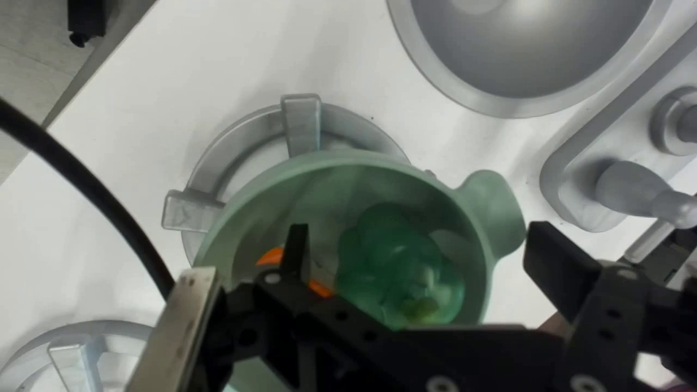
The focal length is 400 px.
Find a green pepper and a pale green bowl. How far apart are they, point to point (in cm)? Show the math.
Green pepper: at (386, 262), depth ≈ 14.9 cm
Pale green bowl: at (348, 158), depth ≈ 13.3 cm
Gap across the image ≈ 4.0 cm
Depth gap = 14.9 − 13.3 = 1.6 cm
Straight-line distance = √(gap across the image² + depth gap²) = √(4.0² + 1.6²) = 4.3 cm
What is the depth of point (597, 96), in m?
0.219
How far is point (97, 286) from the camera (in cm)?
21.4
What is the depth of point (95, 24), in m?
0.910
